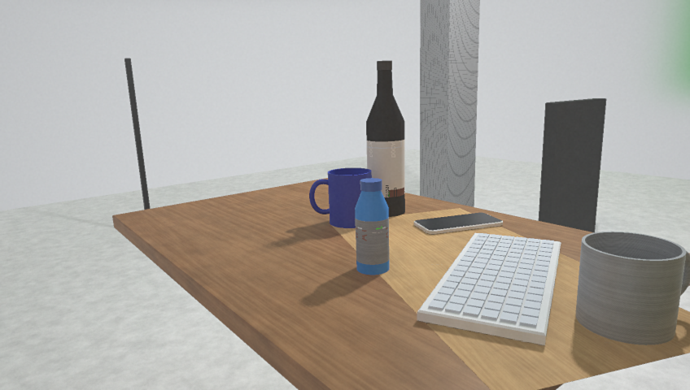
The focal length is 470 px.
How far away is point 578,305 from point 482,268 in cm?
13.3

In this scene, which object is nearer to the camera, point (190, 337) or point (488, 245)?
point (488, 245)

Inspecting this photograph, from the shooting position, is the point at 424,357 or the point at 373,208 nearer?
the point at 424,357

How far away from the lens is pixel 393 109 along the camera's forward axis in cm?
90.6

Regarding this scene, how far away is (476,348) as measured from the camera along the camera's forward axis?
0.463 m

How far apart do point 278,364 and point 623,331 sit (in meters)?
0.343

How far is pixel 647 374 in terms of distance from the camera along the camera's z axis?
1.535m

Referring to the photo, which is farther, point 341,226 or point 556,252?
point 341,226

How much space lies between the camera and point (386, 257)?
0.656 m

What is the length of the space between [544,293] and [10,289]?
269.7 cm

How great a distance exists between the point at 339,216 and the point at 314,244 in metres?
0.105

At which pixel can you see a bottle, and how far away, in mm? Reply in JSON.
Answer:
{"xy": [372, 228], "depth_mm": 638}

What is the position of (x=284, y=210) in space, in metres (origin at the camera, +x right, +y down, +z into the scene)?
(-0.130, 0.034, 1.014)

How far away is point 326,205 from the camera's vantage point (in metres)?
1.051

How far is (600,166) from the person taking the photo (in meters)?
2.590

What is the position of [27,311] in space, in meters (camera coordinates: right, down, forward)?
(-1.441, 0.530, 2.143)

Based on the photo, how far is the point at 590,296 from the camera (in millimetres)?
484

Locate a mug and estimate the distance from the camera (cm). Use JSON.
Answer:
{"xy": [341, 195], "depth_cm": 86.1}

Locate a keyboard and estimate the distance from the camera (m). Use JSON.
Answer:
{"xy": [497, 288], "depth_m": 0.559}

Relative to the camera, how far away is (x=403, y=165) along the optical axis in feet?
3.064
